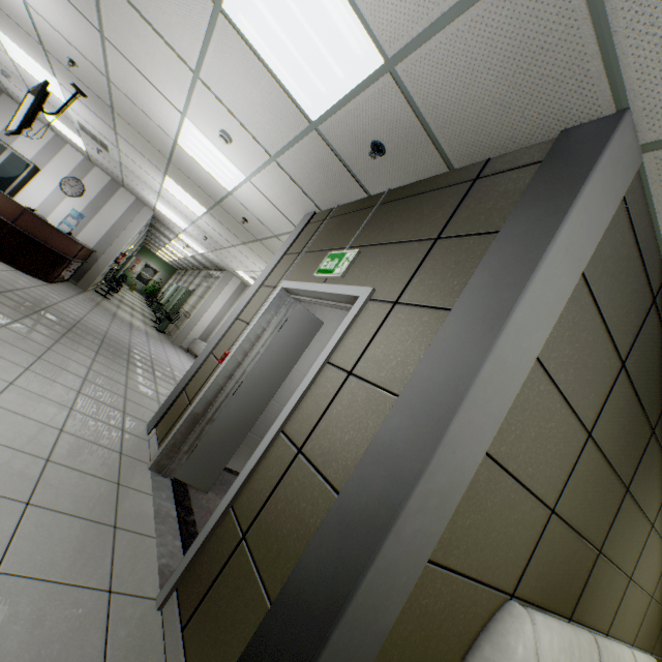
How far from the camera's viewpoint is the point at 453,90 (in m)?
1.93

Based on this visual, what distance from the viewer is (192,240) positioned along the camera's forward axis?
11.2m

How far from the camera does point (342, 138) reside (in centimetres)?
280

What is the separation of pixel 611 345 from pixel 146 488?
136 inches

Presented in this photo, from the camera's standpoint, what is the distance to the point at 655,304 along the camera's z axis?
7.07ft

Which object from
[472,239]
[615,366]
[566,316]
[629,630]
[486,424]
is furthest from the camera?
[629,630]

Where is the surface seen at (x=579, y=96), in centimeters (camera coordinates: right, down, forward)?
(121, -114, 161)

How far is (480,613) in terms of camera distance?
164 centimetres

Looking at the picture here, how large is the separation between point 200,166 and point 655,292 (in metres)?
5.64

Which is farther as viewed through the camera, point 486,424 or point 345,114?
point 345,114

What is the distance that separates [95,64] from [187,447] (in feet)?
16.4

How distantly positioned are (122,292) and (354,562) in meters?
20.7

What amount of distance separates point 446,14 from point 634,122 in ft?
3.44

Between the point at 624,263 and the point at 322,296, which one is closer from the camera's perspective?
the point at 624,263

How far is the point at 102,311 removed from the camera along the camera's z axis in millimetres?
8898

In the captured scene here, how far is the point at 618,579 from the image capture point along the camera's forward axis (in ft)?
8.84

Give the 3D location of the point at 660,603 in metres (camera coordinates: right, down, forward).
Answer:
(3.59, 2.97, 3.60)

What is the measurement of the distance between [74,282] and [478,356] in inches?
484

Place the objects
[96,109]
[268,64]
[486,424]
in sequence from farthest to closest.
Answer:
1. [96,109]
2. [268,64]
3. [486,424]

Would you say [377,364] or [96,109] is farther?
[96,109]

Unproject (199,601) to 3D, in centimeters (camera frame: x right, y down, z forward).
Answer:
(-66, 135, 165)

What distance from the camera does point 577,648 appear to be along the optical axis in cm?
201

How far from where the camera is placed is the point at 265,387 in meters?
3.43
